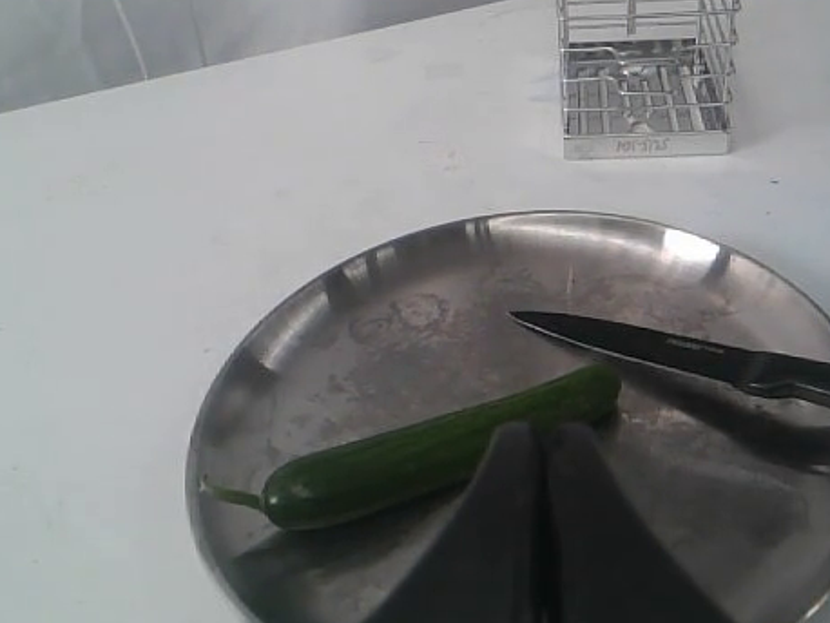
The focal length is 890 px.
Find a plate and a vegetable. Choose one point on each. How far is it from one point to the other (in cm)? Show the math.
Plate: at (758, 491), depth ≈ 31.0 cm
Vegetable: at (330, 486), depth ≈ 29.8 cm
Gap in the image plane ≈ 14.5 cm
Depth gap = 31.0 − 29.8 = 1.2 cm
Total distance = √(gap in the image plane² + depth gap²) = √(14.5² + 1.2²) = 14.5 cm
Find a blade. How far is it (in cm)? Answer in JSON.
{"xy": [705, 359], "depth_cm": 34.4}
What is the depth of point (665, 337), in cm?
36.2
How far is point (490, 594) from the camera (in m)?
0.08
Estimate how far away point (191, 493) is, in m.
0.31
